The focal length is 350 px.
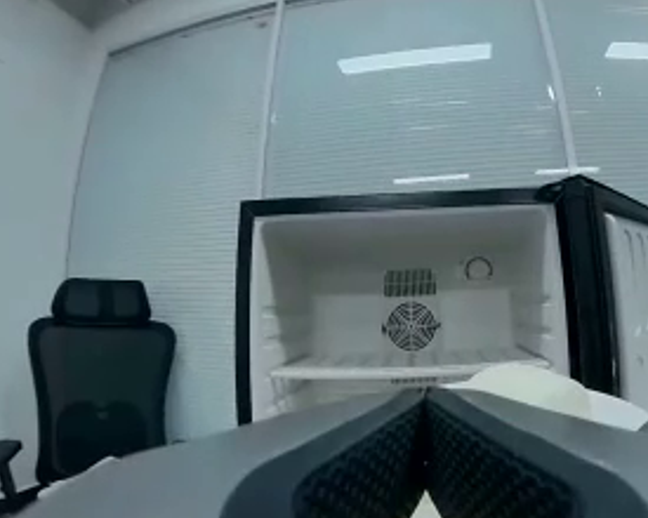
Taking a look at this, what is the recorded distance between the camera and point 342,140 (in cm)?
116.4

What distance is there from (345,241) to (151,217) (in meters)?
1.154

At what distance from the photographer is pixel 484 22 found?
1.034 meters

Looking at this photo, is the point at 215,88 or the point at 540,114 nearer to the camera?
the point at 540,114

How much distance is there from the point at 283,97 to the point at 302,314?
978 mm

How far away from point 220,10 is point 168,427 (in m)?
1.744

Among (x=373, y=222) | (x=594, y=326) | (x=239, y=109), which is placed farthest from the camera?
(x=239, y=109)

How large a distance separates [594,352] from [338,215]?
32.2cm

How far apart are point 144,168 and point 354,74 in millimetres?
944

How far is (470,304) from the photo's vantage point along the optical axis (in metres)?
0.545

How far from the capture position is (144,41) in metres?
1.611

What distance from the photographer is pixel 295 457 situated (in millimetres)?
74

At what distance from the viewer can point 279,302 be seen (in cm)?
48.7

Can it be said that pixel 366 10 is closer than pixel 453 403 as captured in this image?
No

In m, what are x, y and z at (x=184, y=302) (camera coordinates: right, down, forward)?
(-0.502, 0.159, 1.309)

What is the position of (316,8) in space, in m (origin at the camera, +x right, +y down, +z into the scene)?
(-0.078, -1.026, 1.284)

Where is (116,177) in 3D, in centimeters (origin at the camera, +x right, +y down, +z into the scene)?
(-92.4, -33.2, 151.9)

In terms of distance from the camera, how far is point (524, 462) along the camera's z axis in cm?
6.2

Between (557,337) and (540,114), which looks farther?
(540,114)

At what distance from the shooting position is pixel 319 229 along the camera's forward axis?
0.458 m

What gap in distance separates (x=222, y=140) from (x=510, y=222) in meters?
1.197

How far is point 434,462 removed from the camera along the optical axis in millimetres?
99

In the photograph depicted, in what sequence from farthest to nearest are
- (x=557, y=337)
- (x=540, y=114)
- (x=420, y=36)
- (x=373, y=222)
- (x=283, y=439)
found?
(x=420, y=36)
(x=540, y=114)
(x=373, y=222)
(x=557, y=337)
(x=283, y=439)
